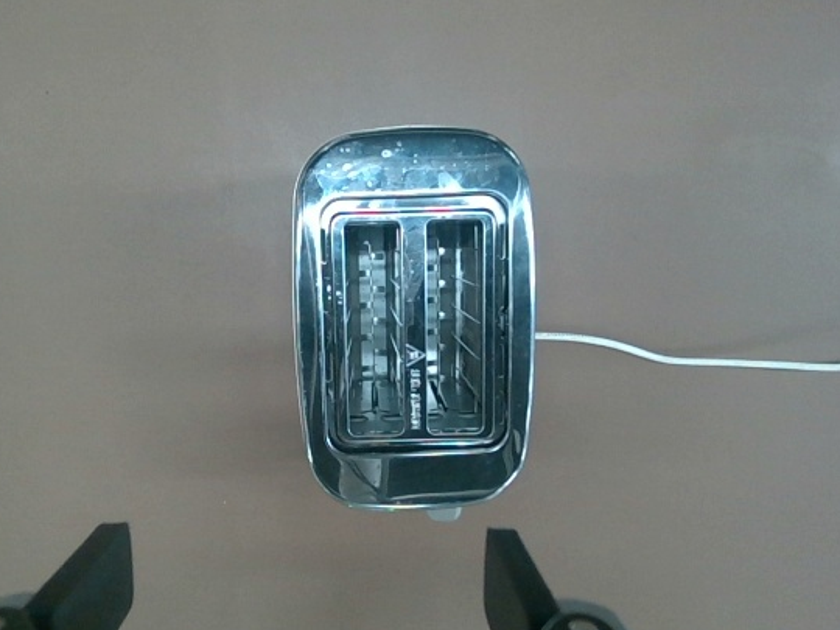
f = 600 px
The maximum extent of the toaster is roughly 0.248m.
Along the camera's viewing axis, the toaster is 0.389m out.
In reality, the toaster is 0.154m wide.
